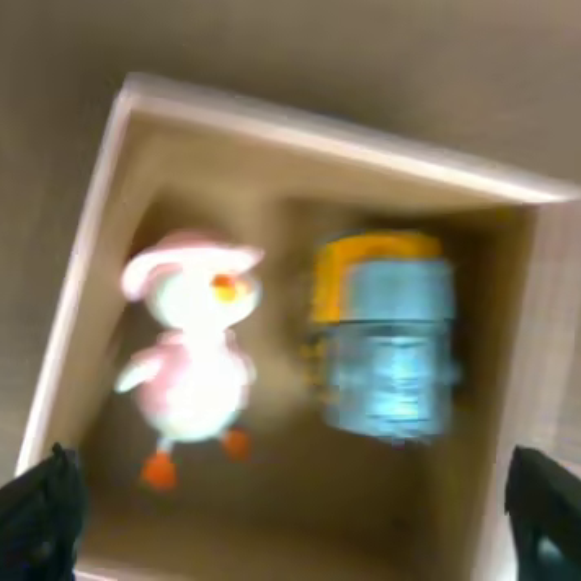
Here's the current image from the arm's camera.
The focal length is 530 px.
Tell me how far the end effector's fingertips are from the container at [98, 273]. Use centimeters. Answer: 15.7cm.
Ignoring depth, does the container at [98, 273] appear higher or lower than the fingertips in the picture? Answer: Higher.
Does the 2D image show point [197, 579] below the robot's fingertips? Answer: Yes.
